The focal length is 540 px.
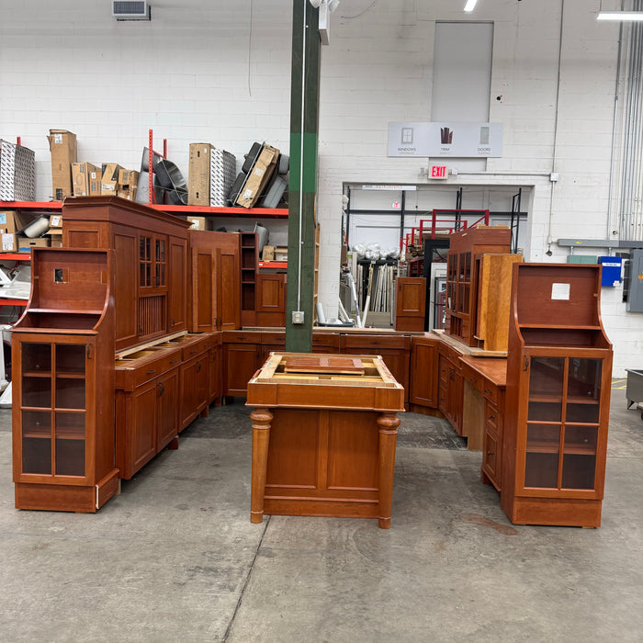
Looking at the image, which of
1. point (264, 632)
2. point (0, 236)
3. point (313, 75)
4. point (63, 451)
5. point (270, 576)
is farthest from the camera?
point (0, 236)

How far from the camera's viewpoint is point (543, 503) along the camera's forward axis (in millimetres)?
3660

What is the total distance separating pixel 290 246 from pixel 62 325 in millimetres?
2016

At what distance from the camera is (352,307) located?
11.8 metres

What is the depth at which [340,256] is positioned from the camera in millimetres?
8648

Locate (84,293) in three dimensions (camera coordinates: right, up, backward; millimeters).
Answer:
(-1638, 194, -3760)

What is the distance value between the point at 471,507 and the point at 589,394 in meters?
1.17

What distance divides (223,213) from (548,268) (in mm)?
5296

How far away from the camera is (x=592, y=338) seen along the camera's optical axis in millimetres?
3725

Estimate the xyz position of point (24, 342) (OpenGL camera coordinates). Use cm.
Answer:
(-196, -14, -357)

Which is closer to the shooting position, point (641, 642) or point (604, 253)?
point (641, 642)

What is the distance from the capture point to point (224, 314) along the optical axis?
6840 millimetres

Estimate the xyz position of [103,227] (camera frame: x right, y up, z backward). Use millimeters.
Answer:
(-1648, 711, -4102)

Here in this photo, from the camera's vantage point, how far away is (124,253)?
14.3 feet

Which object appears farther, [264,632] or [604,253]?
[604,253]

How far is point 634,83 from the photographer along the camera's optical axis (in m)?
8.30

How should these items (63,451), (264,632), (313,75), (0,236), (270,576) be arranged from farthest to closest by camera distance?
(0,236), (313,75), (63,451), (270,576), (264,632)

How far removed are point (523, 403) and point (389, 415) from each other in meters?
0.88

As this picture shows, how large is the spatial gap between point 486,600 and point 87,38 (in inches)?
364

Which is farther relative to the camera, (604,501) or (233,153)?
(233,153)

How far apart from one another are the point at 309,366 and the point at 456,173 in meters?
5.57

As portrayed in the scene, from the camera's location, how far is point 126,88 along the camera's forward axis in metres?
8.45

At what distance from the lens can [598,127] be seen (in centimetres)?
838
